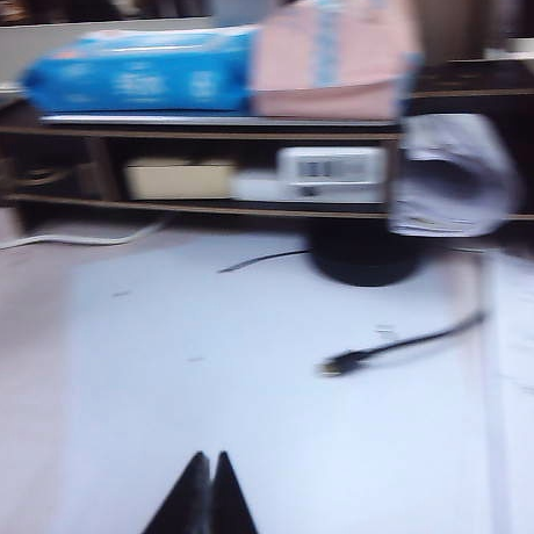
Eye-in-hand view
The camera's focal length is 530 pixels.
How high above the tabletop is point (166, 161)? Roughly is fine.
0.07 m
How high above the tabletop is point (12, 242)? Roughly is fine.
0.00 m
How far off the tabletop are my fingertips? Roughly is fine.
0.15 m
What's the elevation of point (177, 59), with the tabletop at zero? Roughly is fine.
0.16 m
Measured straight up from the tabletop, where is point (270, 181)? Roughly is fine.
0.06 m
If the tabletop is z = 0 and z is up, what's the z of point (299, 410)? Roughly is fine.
0.00 m
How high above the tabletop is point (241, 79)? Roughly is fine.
0.14 m
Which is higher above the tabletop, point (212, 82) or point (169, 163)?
Point (212, 82)
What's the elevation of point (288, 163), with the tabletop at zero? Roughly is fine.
0.08 m
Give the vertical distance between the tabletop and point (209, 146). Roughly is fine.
0.08 m
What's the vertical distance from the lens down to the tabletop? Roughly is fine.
0.23 m
